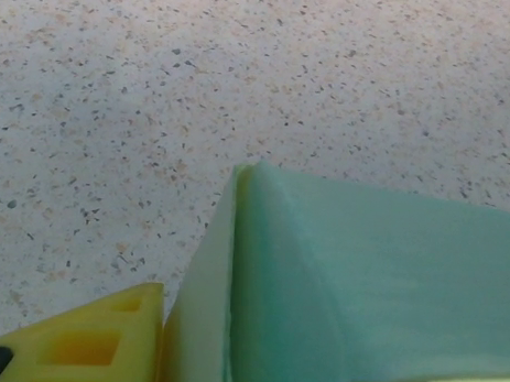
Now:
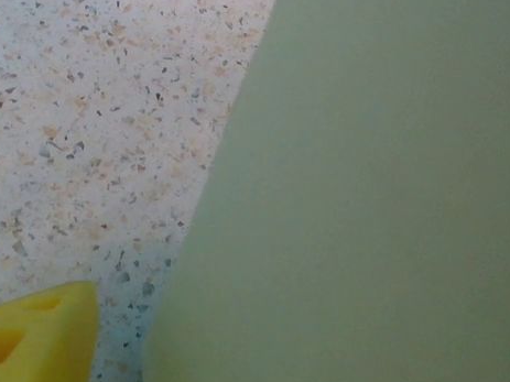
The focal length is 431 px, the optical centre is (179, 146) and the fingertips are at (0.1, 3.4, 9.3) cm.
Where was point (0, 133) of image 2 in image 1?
[84, 245]
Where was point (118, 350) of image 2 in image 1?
out of view
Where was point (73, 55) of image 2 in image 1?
[144, 186]
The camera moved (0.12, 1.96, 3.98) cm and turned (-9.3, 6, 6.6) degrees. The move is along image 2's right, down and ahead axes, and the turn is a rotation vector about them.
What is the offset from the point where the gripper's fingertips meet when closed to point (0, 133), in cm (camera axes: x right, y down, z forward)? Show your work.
Same point in image 1: (84, 245)
Lens distortion: small
Corrected for the turn = (84, 245) rotated by (9.3, -6, -6.6) degrees = (47, 188)
Shift in y = 188 − 133 = 55 px
Pixels from centre = 188 − 146 = 42 px
Depth = (focal length × move down − pixels from centre × move ahead) / shift = (431 × 1.96 − 42 × 3.98) / 55 = (844.76 − 167.16) / 55 = 677.6 / 55 = 12.3 cm
Right of the camera = (x − centre x) × depth / focal length = (0 − 179) × 12.3 / 431 = -5.1 cm
Down from the camera = (y − centre y) × depth / focal length = (133 − 146) × 12.3 / 431 = -0.4 cm
From the fingertips = (right, down, depth) − fingertips = (-5.1, -0.4, 12.3) − (0.1, 3.4, 9.3) = (-5.2, -3.8, 3.0) cm
Between the fingers? no
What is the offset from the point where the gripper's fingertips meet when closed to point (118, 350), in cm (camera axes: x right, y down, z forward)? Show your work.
Same point in image 1: out of view, so can't triangulate
Estimated depth ≈ 11.0 cm
Right of the camera = (x − centre x) × depth / focal length = (118 − 179) × 11.0 / 431 = -1.6 cm
Down from the camera = (y − centre y) × depth / focal length = (350 − 146) × 11.0 / 431 = 5.2 cm
From the fingertips = (right, down, depth) − fingertips = (-1.6, 5.2, 11.0) − (0.1, 3.4, 9.3) = (-1.7, 1.8, 1.7) cm
Between the fingers? no
